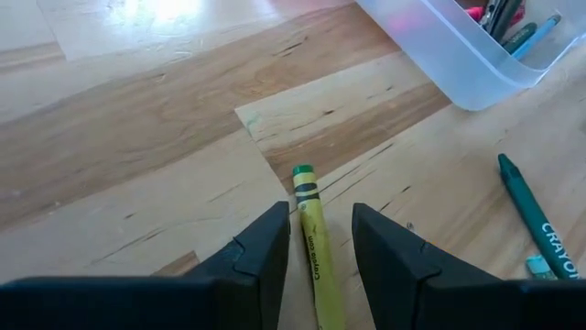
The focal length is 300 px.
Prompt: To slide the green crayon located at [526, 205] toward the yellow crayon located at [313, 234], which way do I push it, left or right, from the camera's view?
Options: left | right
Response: left

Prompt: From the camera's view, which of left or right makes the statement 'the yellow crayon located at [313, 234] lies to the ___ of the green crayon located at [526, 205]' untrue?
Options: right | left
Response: right

